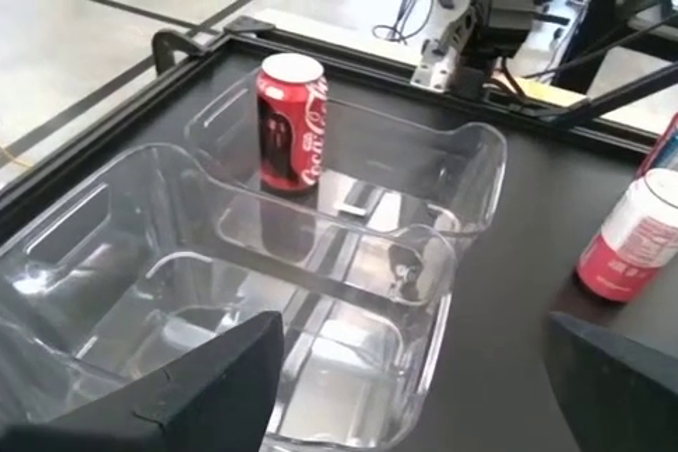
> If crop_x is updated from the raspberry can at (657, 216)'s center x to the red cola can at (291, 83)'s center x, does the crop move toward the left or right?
Left
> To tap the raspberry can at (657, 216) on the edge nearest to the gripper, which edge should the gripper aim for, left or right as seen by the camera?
Left
